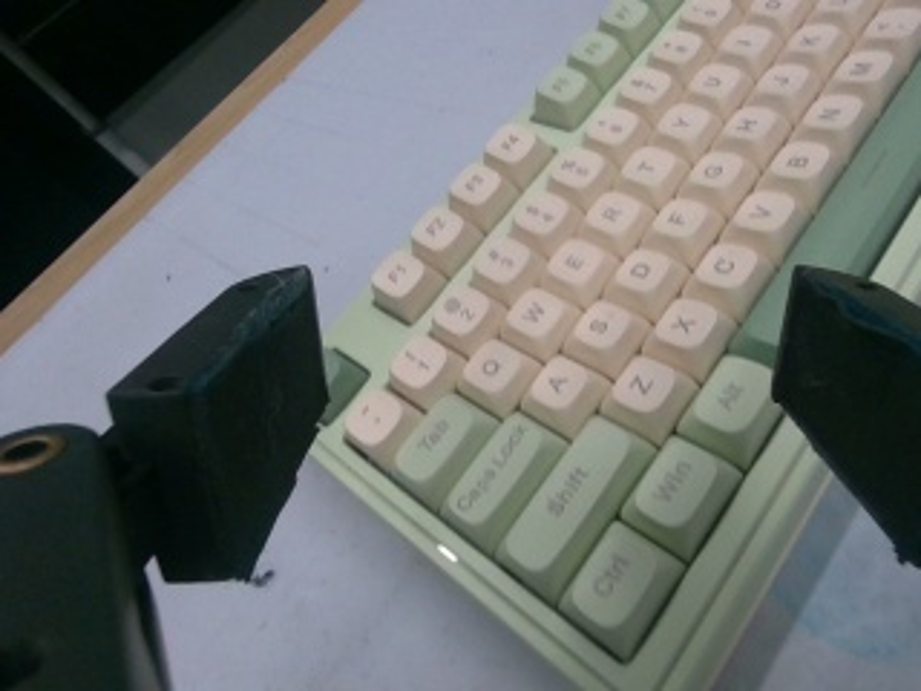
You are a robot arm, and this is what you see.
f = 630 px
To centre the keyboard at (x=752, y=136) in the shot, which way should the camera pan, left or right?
Right
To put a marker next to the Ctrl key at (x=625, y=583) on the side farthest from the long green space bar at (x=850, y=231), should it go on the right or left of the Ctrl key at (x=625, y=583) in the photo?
Left
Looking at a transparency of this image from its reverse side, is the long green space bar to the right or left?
Left
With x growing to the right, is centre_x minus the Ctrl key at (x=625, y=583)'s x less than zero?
Yes
